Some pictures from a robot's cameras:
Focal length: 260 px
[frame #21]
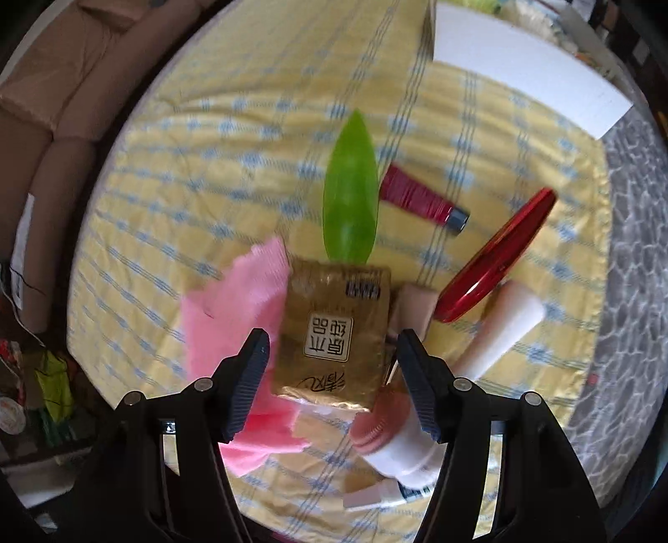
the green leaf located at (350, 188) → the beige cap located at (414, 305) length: 3.0 in.
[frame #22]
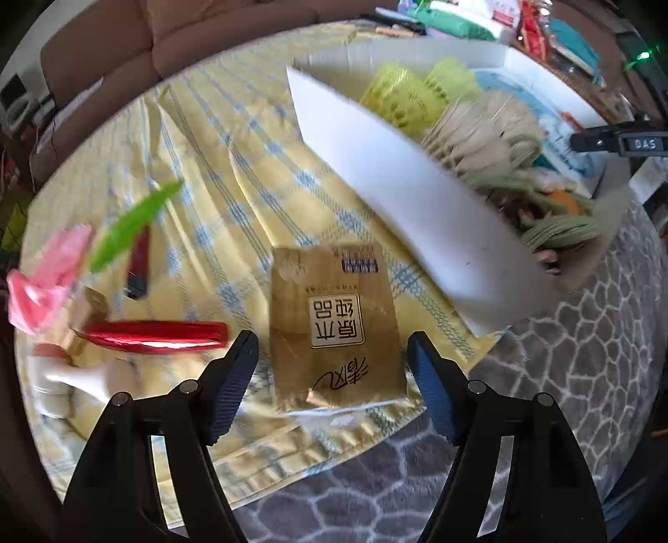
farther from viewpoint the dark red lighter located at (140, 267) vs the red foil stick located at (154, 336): The dark red lighter.
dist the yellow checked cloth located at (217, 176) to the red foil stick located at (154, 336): 4.6 in.
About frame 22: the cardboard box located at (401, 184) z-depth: 4.2 in.
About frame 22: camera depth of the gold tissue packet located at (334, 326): 4.6 in.
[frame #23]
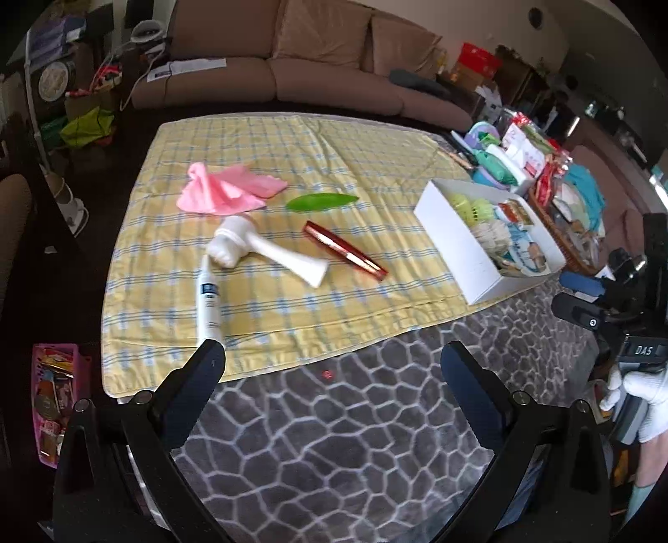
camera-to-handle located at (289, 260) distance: 10.4 in.
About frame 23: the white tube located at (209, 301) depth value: 8.4 in.
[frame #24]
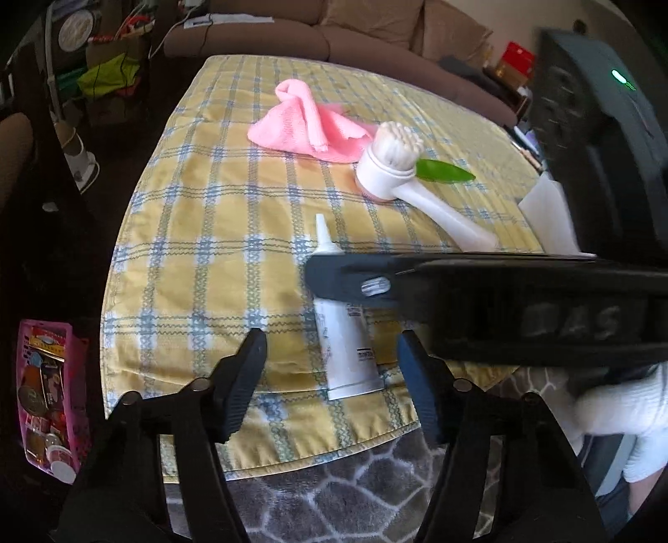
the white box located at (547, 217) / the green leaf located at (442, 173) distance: 6.7 in.
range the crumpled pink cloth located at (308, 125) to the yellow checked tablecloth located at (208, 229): 4.1 in.
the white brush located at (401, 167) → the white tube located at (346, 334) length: 4.6 in.
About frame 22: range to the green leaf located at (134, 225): 5.9 in.
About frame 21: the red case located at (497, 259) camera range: 4.8 in.
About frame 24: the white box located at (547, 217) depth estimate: 9.8 in.
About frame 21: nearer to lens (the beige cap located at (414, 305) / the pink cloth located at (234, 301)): The beige cap.
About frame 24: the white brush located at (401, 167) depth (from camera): 6.4 in.
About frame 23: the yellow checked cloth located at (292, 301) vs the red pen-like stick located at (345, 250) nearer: The yellow checked cloth.
